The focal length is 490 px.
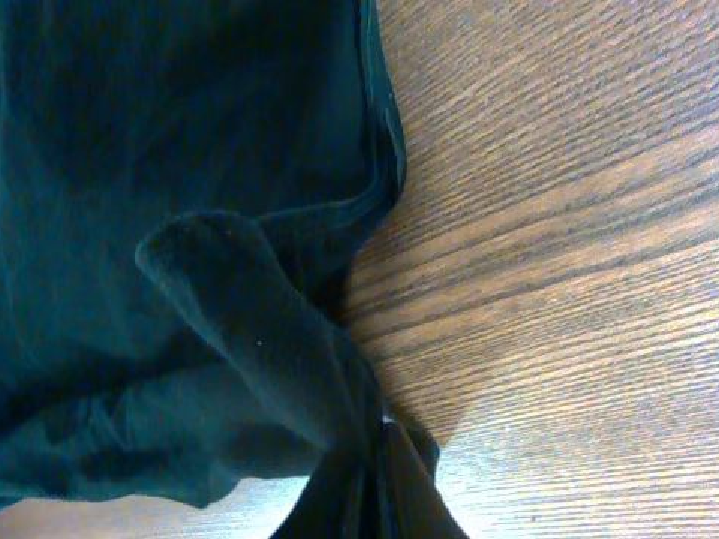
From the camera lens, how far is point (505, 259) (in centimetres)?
15.8

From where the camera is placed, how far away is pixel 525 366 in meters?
0.164

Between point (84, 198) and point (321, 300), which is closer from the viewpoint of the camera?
point (321, 300)

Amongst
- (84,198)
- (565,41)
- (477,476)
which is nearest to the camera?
(565,41)

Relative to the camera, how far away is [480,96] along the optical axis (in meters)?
0.149

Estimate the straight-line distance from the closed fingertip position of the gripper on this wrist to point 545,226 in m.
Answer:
0.091

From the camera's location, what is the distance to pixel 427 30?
0.152 metres

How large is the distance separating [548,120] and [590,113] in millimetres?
11

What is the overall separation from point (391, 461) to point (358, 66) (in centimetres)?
13.3

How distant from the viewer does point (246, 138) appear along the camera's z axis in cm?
19.5

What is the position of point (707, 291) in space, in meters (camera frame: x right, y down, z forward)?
(0.096, 0.006, 0.131)

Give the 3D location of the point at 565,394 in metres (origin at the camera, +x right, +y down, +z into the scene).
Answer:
(0.068, 0.041, 0.159)

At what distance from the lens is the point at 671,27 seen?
120 millimetres

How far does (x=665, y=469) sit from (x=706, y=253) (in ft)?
0.229

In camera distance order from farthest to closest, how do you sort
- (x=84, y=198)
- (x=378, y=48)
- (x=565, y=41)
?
(x=84, y=198) > (x=378, y=48) > (x=565, y=41)

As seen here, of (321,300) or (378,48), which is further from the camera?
(321,300)

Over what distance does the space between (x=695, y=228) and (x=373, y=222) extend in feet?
0.323

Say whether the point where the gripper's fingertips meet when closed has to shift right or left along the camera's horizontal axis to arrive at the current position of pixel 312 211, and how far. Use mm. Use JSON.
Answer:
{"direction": "left", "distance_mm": 19}

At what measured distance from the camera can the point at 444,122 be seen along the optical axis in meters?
0.157

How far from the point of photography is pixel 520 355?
6.46 inches

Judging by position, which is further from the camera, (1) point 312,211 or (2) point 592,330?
(1) point 312,211

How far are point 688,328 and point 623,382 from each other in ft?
0.083

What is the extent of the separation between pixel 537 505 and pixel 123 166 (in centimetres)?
22.7

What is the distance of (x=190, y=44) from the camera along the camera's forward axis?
0.634 feet

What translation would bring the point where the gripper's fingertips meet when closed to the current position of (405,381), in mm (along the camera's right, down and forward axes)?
(16, 9, 96)

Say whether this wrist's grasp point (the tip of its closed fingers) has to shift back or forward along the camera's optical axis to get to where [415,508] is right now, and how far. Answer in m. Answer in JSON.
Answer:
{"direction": "back", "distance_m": 0.035}

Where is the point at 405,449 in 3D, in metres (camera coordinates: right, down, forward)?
(0.007, 0.029, 0.078)
